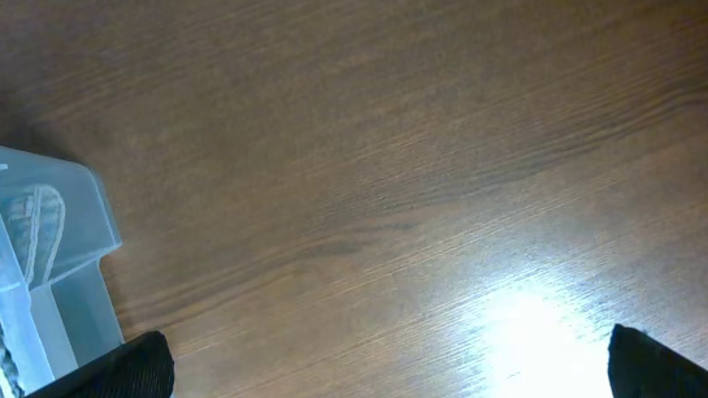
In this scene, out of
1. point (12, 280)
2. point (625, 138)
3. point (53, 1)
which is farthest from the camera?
point (625, 138)

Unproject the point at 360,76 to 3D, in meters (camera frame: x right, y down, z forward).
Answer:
(0.006, -0.095, 0.328)

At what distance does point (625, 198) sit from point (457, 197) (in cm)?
14.5

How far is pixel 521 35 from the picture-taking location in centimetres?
33.3

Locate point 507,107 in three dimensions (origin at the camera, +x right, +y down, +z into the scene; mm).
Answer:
(124, -74, 334)

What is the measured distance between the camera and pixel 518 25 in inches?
13.08

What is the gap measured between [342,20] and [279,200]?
0.15 metres

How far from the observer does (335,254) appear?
0.33 meters

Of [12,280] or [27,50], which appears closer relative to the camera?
[12,280]

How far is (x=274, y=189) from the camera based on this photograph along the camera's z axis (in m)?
0.33

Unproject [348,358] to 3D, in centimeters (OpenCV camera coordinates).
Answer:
(-0.4, 12.8, 33.7)

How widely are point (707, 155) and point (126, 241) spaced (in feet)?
1.57

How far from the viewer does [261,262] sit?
1.084 ft

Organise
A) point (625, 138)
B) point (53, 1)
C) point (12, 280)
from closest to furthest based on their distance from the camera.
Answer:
1. point (12, 280)
2. point (53, 1)
3. point (625, 138)

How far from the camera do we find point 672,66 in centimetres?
34.0

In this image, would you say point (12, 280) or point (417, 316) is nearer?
point (12, 280)

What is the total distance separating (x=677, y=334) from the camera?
1.150 feet

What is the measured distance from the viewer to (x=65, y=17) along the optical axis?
31.6 centimetres

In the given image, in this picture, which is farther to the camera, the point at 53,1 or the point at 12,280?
the point at 53,1

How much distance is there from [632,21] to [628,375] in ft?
1.17

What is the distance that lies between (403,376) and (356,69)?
0.25 m

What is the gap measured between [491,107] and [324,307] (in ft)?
0.68

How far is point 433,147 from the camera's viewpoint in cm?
33.3
